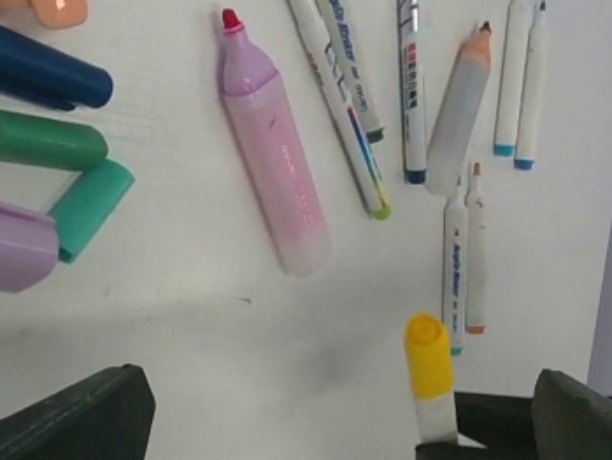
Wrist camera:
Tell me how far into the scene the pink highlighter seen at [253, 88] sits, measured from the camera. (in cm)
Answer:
Its depth is about 23cm.
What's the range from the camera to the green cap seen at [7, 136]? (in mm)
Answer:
Estimated at 165mm.
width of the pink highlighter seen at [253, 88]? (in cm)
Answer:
Somewhere near 2cm.
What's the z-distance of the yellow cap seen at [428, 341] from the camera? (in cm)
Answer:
It's roughly 19cm from the lens.
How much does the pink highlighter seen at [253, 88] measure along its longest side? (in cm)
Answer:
10cm or so.
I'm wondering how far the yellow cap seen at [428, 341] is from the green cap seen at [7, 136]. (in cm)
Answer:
Straight line: 12cm.
